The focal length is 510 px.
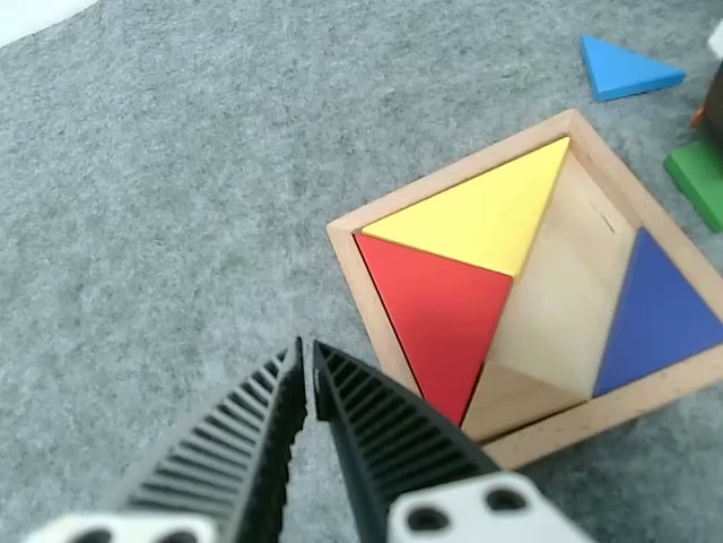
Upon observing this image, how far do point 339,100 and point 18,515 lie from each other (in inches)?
9.39

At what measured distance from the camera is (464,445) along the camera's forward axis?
88 mm

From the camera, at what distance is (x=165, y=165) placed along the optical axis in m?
0.277

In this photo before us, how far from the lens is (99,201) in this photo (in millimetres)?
281

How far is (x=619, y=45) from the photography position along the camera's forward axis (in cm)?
22.3

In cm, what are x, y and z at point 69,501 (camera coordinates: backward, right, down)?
(-21.2, -12.1, 9.4)

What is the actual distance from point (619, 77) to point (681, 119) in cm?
3.0

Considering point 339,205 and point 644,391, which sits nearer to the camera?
point 644,391

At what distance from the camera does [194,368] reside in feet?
0.724

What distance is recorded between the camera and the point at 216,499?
0.078 metres

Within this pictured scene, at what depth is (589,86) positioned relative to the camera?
0.219 metres

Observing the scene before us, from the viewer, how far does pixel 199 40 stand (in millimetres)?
313

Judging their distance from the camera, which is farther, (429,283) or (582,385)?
(429,283)

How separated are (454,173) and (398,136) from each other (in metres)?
0.037

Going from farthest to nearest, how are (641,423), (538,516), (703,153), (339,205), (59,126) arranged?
1. (59,126)
2. (339,205)
3. (703,153)
4. (641,423)
5. (538,516)

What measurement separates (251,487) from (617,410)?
0.132 metres

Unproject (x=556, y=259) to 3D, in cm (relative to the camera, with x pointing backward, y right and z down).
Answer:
(-19.1, 7.3, -0.6)

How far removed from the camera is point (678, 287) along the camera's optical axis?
172mm

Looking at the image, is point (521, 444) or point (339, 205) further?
point (339, 205)

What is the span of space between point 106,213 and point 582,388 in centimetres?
24.5

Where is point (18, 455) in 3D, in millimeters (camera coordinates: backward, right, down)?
(-229, -154, 81)

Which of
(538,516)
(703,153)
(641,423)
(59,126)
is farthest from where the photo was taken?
(59,126)

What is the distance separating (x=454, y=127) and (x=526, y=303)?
9.1 centimetres
